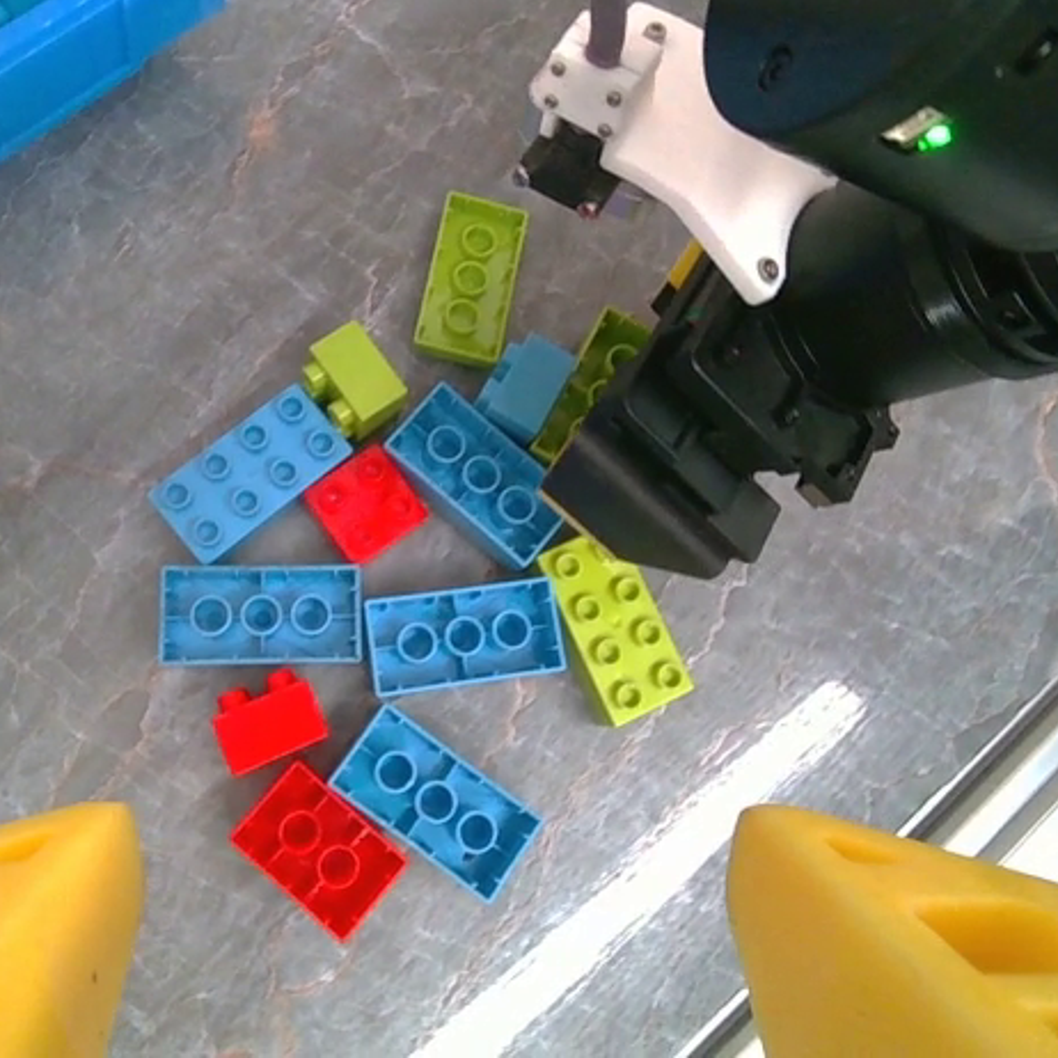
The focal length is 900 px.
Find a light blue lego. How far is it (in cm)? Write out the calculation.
Pixel: (282, 449)
Endpoints: (177, 531), (322, 415)
Size in the image = sqrt((322 - 177)^2 + (531 - 415)^2) = 186 px
Physical size ≈ 6.2 cm
Depth = focal length * physical size / size in the image = 900 * 6.2 / 186 = 30.0 cm
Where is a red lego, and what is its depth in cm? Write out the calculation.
Pixel: (303, 834)
Endpoints: (263, 799), (377, 902)
Size in the image = sqrt((377 - 263)^2 + (902 - 799)^2) = 154 px
Physical size ≈ 4.7 cm
Depth = focal length * physical size / size in the image = 900 * 4.7 / 154 = 27.5 cm
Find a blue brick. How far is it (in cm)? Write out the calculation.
Pixel: (399, 772)
Endpoints: (357, 744), (515, 862)
Size in the image = sqrt((515 - 357)^2 + (862 - 744)^2) = 197 px
Physical size ≈ 6.3 cm
Depth = focal length * physical size / size in the image = 900 * 6.3 / 197 = 28.8 cm
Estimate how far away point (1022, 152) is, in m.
0.129
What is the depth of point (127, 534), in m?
0.312
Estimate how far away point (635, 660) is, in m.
0.307
